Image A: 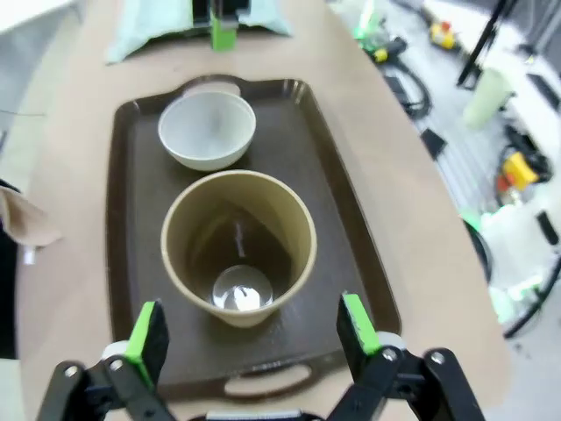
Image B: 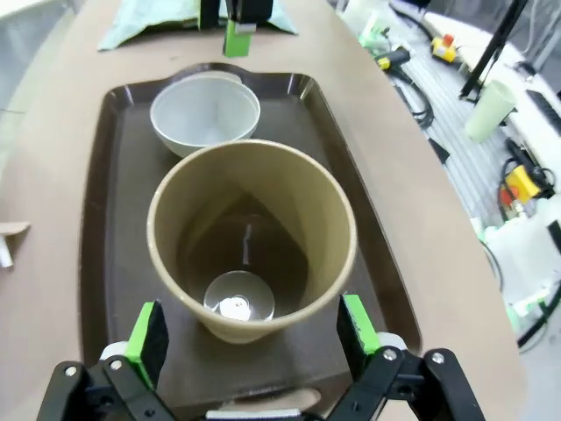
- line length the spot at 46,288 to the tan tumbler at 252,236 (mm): 215
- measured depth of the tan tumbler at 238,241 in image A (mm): 287
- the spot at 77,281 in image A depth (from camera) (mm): 316
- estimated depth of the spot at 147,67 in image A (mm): 488
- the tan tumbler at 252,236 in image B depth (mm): 230
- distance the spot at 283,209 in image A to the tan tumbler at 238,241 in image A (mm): 90
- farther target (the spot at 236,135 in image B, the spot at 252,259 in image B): spot at 236,135 in image B
